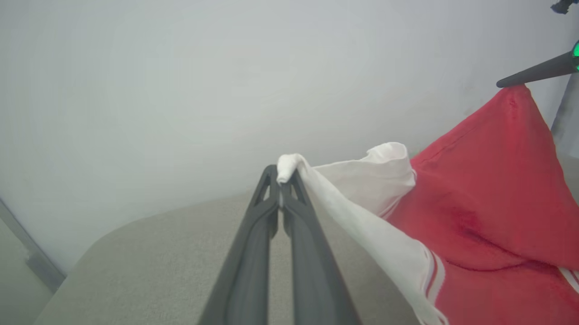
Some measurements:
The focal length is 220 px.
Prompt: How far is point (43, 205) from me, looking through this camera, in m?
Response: 0.590 m.

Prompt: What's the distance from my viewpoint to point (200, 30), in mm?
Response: 504 mm.

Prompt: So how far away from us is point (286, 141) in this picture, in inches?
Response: 25.7 in.

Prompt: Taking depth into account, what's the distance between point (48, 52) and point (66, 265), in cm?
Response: 66.2 cm.

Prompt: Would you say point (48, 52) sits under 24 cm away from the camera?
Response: No.

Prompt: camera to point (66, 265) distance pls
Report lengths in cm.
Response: 67.9 cm.

